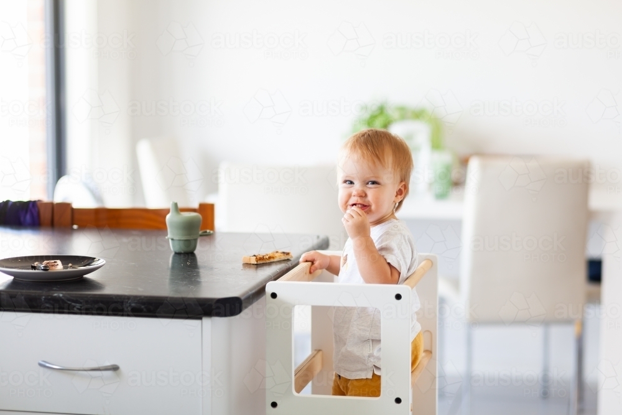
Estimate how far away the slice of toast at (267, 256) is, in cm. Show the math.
Endpoints: (242, 261), (291, 253)
Actual size ≈ 9.9 cm
Apparent size = √((291 - 242)² + (261 - 253)²) = 50 px
Focal length ≈ 1380 px
Distance from the camera = focal length · actual size / apparent size = 1380 · 9.9 / 50 = 273.2 cm
